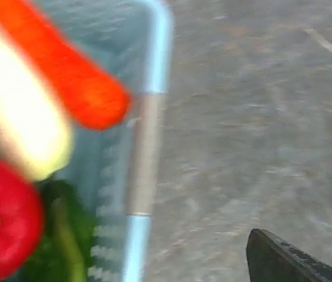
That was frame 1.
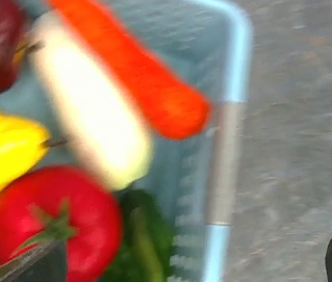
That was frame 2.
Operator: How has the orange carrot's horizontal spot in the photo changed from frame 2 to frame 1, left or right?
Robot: left
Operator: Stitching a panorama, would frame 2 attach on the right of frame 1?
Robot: no
